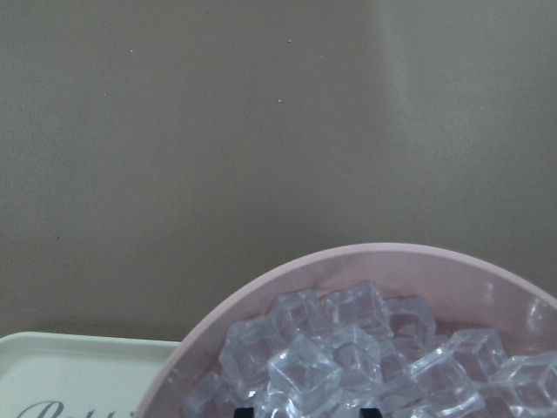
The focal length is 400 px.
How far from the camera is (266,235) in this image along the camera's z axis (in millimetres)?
267

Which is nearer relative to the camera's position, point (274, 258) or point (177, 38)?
point (274, 258)

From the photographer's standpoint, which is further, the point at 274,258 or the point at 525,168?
the point at 525,168

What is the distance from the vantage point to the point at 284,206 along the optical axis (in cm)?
27.5

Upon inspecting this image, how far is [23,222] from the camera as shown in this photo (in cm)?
26.7

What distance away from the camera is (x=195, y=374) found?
0.164m

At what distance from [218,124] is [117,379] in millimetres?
179

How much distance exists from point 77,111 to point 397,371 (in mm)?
274

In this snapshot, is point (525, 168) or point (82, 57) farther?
point (82, 57)

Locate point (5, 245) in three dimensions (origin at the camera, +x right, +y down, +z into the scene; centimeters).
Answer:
(-17.7, 2.2, 26.1)

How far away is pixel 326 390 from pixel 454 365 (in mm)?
57

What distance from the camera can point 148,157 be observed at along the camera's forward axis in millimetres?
286

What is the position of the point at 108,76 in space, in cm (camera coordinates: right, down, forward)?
(-13.1, -10.4, 31.0)

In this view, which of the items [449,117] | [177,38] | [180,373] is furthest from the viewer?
[177,38]

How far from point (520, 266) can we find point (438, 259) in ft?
0.449

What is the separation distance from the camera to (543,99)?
0.311m

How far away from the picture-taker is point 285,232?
0.880 feet

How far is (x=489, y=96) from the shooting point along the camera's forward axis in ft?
1.019

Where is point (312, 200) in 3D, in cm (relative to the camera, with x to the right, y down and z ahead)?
(2.3, -0.7, 27.7)

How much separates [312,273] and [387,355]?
5.2 centimetres

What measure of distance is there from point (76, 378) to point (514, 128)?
338 millimetres

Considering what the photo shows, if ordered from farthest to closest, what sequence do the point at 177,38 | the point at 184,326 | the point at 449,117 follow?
the point at 177,38, the point at 449,117, the point at 184,326

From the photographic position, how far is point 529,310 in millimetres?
168
